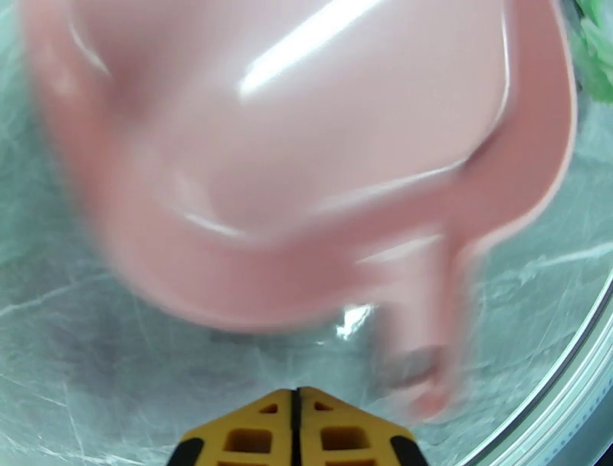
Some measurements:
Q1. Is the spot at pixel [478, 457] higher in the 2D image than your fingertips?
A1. No.

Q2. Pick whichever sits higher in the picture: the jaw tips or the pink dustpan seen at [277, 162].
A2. The pink dustpan seen at [277, 162].

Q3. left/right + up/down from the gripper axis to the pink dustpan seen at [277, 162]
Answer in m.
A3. 0.009 m left, 0.061 m up.

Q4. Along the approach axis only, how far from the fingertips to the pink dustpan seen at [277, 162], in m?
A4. About 0.037 m.

